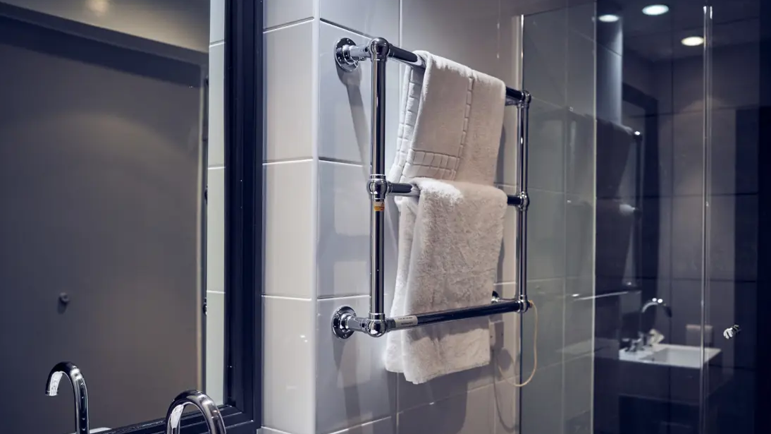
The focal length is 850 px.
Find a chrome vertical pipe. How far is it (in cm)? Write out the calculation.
Location: (376, 175)
Edge pixels: (376, 319), (378, 39)
Apparent span = sqrt((378 - 376)**2 + (319 - 39)**2) = 280 px
Physical span ~ 62.6 cm
Depth = focal length * physical span / apparent span = 850 * 62.6 / 280 = 190.0 cm
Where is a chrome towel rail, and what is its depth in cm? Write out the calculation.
Location: (407, 190)
Edge pixels: (399, 48), (438, 322)
Apparent span = sqrt((438 - 399)**2 + (322 - 48)**2) = 277 px
Physical span ~ 62.2 cm
Depth = focal length * physical span / apparent span = 850 * 62.2 / 277 = 190.9 cm
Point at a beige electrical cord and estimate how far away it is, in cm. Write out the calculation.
Location: (534, 346)
Edge pixels: (526, 385), (537, 305)
Apparent span = sqrt((537 - 526)**2 + (385 - 305)**2) = 81 px
Physical span ~ 24.3 cm
Depth = focal length * physical span / apparent span = 850 * 24.3 / 81 = 255.0 cm
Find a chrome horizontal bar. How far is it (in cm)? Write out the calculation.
Location: (406, 322)
Edge pixels: (331, 327), (526, 306)
Apparent span = sqrt((526 - 331)**2 + (327 - 306)**2) = 196 px
Physical span ~ 44.4 cm
Depth = focal length * physical span / apparent span = 850 * 44.4 / 196 = 192.6 cm
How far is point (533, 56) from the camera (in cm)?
251.4
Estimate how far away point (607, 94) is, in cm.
244.4
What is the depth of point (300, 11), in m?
1.89
